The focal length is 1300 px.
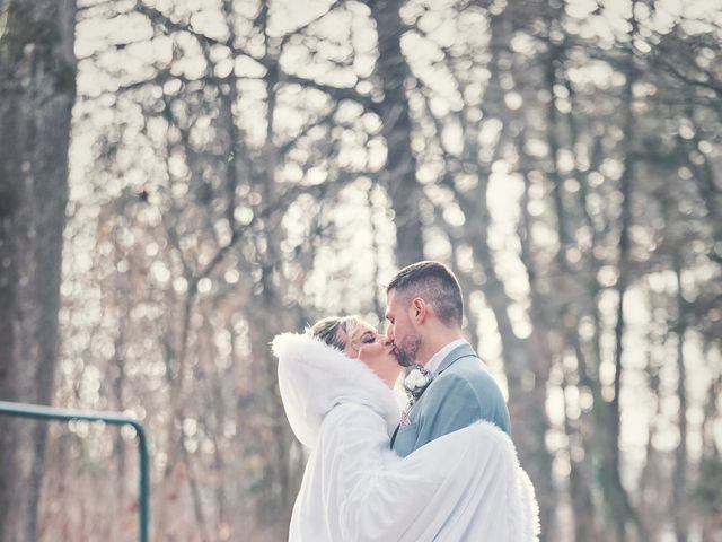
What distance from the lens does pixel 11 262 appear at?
26.2 ft

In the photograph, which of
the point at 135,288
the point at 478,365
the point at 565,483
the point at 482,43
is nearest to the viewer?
the point at 478,365

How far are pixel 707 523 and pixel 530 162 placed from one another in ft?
14.4

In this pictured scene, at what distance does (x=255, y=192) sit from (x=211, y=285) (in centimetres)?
137

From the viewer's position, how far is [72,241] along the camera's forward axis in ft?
43.3

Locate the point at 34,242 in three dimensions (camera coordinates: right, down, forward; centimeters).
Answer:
(-203, -18, 809)

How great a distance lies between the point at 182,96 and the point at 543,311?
7.90 meters

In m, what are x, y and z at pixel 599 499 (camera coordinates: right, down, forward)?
(3.79, 3.63, 20.66)

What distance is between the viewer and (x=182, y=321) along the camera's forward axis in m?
13.2

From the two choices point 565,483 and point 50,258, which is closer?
point 50,258

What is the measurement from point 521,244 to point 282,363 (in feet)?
49.0

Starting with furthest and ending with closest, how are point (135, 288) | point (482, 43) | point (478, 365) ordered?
point (135, 288) > point (482, 43) > point (478, 365)

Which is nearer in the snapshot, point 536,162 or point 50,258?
point 50,258

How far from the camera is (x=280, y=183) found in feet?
40.2

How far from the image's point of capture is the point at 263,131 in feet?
39.4

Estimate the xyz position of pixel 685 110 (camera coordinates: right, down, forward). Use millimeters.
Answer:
(2689, -1333, 10781)

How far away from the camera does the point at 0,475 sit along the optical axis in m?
7.82

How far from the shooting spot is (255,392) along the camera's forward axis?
45.2ft

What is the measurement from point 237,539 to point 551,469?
27.8 feet

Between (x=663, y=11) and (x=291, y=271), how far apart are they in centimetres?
435

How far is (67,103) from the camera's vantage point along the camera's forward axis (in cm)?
842

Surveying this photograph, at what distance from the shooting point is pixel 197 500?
1433 cm

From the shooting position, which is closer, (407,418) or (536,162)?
(407,418)
